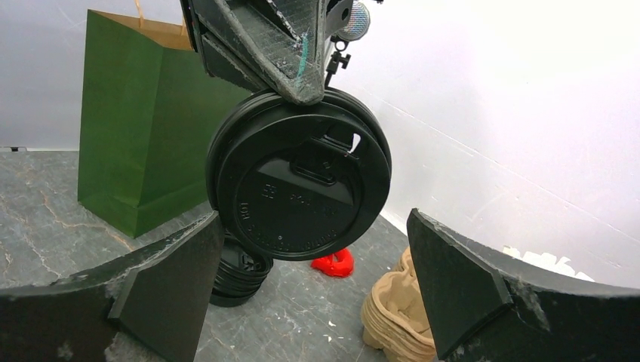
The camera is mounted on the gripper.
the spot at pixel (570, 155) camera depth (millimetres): 568
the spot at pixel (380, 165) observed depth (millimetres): 140
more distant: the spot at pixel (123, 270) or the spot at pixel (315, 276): spot at pixel (315, 276)
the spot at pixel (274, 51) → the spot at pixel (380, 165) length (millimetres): 66
